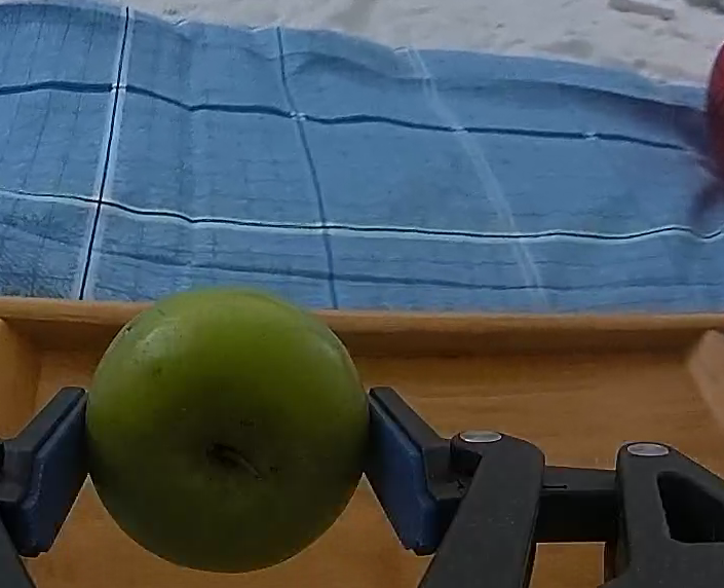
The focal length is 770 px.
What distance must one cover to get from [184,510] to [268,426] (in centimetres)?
2.1

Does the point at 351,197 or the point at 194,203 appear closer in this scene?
the point at 194,203

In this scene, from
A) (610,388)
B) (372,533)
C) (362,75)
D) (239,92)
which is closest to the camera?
(372,533)

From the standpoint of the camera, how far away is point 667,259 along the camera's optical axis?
441 mm

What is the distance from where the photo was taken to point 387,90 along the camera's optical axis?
507 millimetres

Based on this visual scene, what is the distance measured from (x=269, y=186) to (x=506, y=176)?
0.506 ft

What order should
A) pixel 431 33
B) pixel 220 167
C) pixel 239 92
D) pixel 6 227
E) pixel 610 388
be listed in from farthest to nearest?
pixel 431 33 → pixel 239 92 → pixel 220 167 → pixel 610 388 → pixel 6 227

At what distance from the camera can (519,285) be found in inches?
15.26

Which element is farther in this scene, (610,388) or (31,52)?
(31,52)

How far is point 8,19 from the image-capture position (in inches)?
17.10

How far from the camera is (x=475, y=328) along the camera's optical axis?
324 millimetres

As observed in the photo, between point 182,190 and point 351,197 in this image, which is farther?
point 351,197

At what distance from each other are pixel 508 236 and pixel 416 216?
5.4cm

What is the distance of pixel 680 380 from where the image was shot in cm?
35.3

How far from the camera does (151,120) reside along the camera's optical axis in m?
0.403

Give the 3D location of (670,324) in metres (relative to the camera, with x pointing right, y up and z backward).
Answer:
(0.153, -0.017, -0.359)

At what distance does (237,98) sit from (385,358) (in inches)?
8.33

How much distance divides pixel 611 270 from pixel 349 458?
1.065 feet

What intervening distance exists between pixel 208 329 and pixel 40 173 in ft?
0.872

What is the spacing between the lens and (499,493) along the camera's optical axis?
3.64 inches

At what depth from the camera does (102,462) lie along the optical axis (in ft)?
0.408

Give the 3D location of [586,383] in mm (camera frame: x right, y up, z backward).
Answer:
(102, -41, -336)

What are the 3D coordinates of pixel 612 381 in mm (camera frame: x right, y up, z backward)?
(116, -42, -341)
